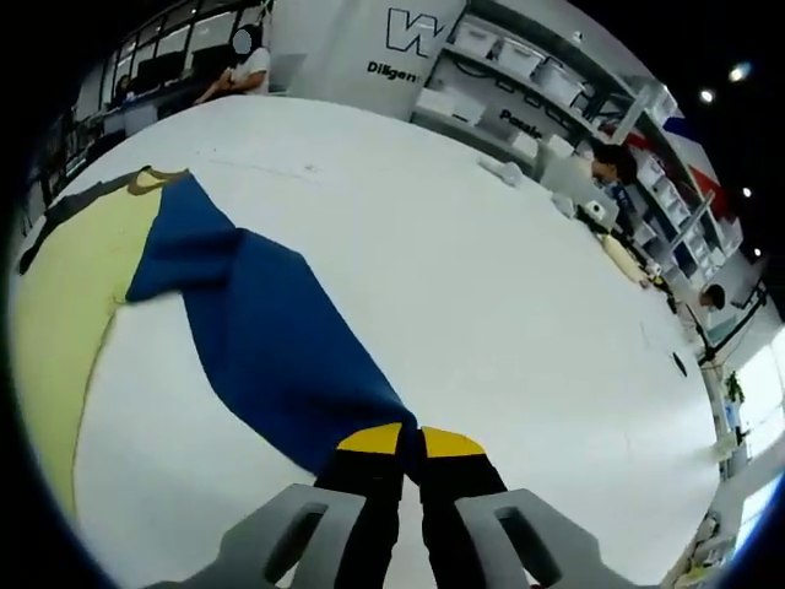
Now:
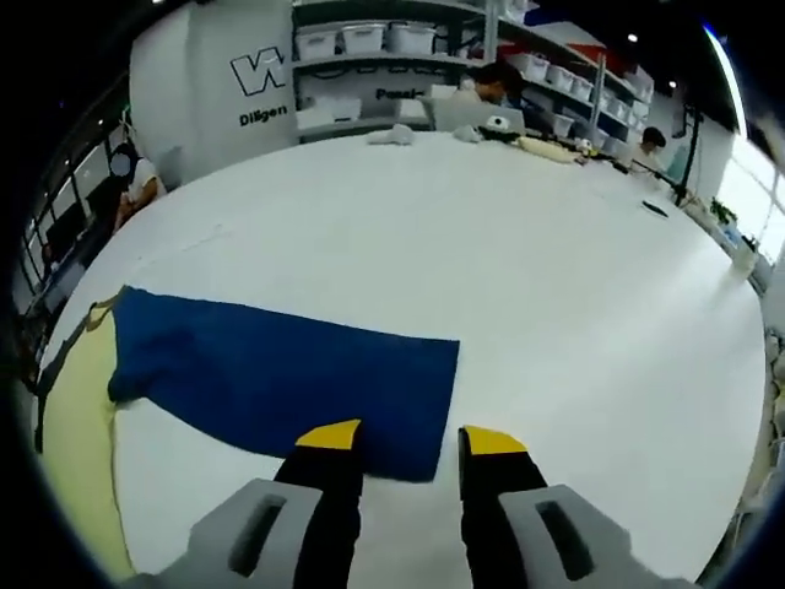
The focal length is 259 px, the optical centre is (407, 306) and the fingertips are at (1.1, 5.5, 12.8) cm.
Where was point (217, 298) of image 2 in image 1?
[274, 239]
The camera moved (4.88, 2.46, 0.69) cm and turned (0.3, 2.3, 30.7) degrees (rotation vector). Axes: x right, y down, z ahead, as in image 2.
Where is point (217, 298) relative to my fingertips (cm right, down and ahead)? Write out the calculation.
In image 1: (274, 239)
Lens distortion: too large to triangulate
Depth ≈ 19.3 cm
Right of the camera ≈ -17.5 cm
Down from the camera ≈ -0.7 cm
Offset = (right, down, depth) − fingertips = (-17.5, -0.7, 19.3) − (1.1, 5.5, 12.8) = (-18.6, -6.2, 6.5) cm
Between the fingers? no
